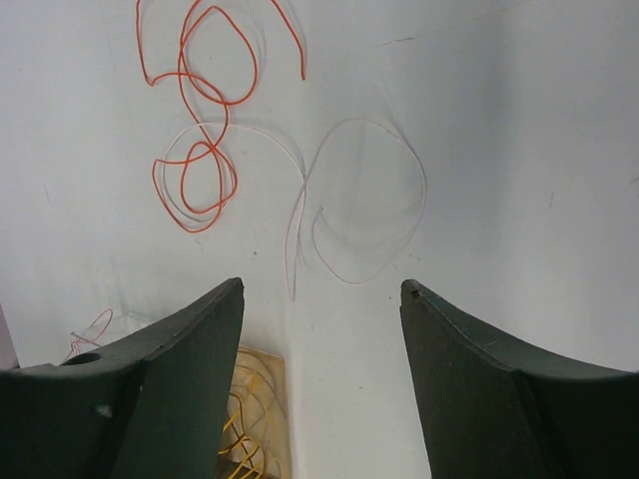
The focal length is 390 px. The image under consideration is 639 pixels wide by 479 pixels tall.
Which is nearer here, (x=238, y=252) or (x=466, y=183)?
(x=466, y=183)

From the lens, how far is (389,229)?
0.907ft

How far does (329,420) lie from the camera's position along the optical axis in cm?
34.9

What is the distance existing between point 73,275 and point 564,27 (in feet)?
1.890

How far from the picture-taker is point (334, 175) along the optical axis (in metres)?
0.287

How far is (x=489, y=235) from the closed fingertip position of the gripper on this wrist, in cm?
14.4

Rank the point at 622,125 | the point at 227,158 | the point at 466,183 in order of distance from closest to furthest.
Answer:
the point at 622,125 < the point at 466,183 < the point at 227,158

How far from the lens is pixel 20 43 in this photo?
1.454 ft

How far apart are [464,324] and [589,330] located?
0.184m

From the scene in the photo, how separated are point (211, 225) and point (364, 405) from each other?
20.6 cm

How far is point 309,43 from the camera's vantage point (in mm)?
272

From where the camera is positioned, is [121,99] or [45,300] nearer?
[121,99]

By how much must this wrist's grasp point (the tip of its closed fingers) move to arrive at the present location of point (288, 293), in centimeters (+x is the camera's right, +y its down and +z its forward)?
(-3.0, 2.8, 18.8)

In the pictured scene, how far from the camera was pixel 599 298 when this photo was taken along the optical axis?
0.733 feet

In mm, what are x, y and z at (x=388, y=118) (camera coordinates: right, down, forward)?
(43, -82, 258)

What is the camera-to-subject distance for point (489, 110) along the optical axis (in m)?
0.228

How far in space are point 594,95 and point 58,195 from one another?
550mm

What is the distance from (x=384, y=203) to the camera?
0.899 ft

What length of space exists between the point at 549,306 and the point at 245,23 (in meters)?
0.291

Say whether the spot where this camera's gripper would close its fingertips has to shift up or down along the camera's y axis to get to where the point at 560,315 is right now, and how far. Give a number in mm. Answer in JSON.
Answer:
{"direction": "down", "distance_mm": 28}

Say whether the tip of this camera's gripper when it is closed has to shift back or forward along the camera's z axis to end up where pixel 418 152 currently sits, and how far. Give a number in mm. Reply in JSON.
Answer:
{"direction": "forward", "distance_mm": 104}

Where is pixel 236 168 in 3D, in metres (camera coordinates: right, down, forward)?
(-0.075, -0.063, 0.332)

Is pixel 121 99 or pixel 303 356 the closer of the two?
pixel 303 356

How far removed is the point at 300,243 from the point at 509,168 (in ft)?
0.535

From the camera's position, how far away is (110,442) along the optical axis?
0.201 feet

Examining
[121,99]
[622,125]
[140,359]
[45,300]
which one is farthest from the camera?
[45,300]

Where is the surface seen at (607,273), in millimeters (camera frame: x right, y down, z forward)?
(161, 18, 219)
